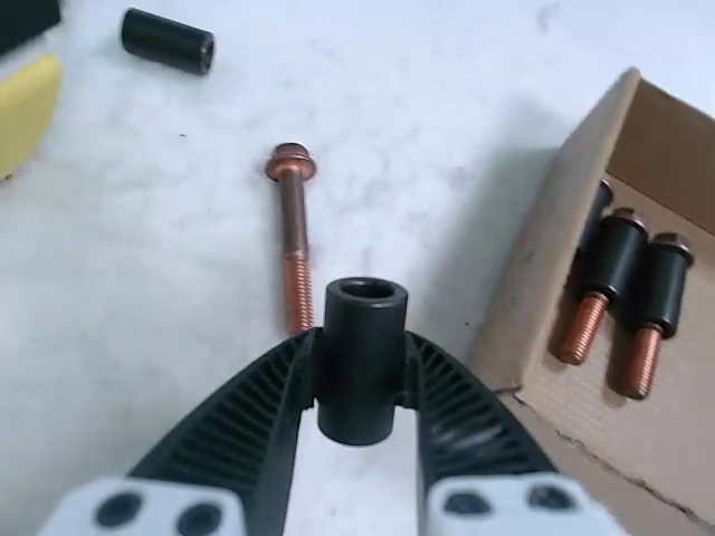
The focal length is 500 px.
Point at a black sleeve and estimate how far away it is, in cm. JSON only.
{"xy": [363, 384], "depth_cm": 11.9}
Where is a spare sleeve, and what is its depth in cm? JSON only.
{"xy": [168, 41], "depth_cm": 20.1}
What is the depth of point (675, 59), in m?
0.303
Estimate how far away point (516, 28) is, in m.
0.280
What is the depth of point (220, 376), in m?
0.166
